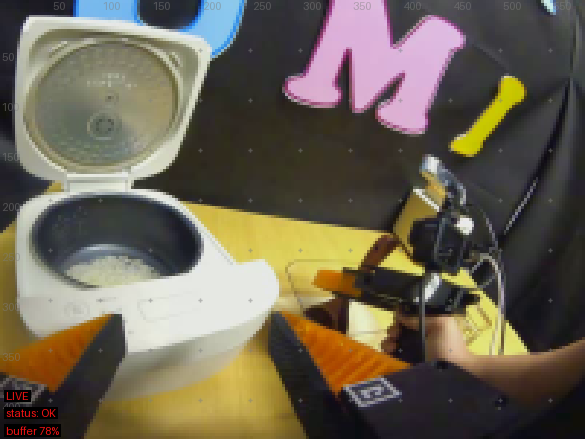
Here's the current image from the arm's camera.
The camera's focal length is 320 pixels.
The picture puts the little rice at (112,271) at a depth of 383 millimeters.
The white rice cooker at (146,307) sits 201 millimeters from the camera.
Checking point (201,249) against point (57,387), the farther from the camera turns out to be point (201,249).
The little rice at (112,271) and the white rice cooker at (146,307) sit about 234 millimeters from each other.
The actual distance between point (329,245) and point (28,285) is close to 667 millimeters.
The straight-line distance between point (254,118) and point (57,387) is 575 millimeters.
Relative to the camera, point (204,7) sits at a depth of 375 millimeters.
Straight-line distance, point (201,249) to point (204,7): 427 millimeters.
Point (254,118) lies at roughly 564 millimeters from the camera.
